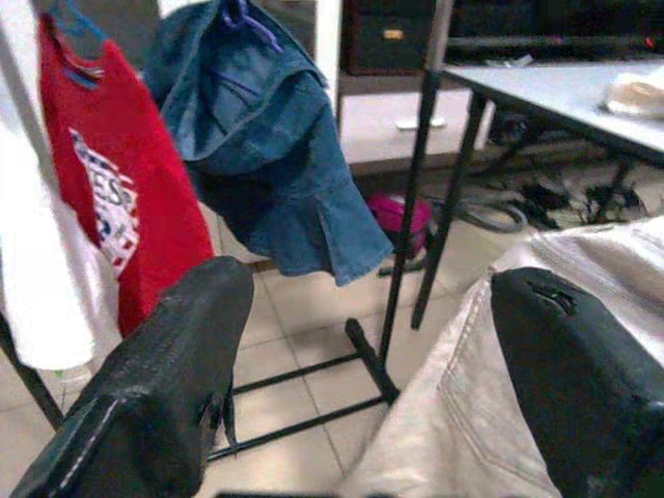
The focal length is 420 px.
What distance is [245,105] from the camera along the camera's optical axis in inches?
21.64

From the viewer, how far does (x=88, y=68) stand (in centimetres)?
43.6

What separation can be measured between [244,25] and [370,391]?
82.0 cm

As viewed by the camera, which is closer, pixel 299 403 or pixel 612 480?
pixel 612 480

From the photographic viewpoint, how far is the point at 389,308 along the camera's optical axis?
98.9cm

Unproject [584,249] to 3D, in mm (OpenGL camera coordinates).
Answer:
(161, 0, -275)

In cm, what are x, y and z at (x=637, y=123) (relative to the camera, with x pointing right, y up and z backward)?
(44.2, 18.5, -62.2)

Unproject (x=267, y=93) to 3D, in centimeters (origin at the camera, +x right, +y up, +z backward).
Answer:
(-8.6, 18.8, -51.0)

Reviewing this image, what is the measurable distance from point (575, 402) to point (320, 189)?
53.0cm

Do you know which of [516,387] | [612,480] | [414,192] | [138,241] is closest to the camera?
[612,480]

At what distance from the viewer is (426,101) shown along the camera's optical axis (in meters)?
0.723

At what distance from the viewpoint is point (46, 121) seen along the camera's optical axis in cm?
50.5

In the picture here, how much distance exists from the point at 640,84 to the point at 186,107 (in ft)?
2.204

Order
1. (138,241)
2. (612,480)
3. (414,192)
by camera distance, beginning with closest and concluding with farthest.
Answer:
1. (612,480)
2. (138,241)
3. (414,192)

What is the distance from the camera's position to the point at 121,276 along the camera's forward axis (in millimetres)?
534

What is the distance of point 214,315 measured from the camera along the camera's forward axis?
7.7 cm

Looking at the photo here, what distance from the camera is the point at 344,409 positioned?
0.973m

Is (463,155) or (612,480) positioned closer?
(612,480)

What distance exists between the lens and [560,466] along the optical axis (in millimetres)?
74

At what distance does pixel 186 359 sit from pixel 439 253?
3.458 feet

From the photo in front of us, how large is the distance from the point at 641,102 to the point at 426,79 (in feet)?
1.095

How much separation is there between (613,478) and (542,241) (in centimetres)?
27.2

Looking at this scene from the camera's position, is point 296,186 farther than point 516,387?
Yes
